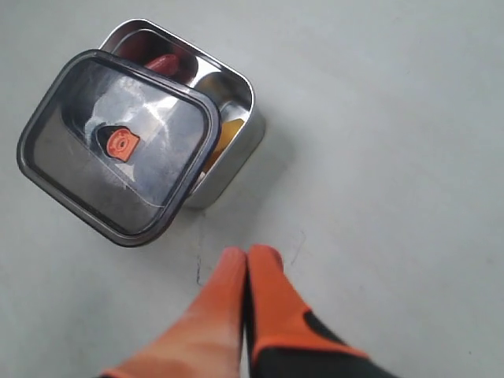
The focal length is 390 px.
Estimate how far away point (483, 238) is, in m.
0.31
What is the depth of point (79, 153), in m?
0.37
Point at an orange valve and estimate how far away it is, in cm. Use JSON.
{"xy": [121, 143], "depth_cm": 36.2}
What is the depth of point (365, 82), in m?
0.40
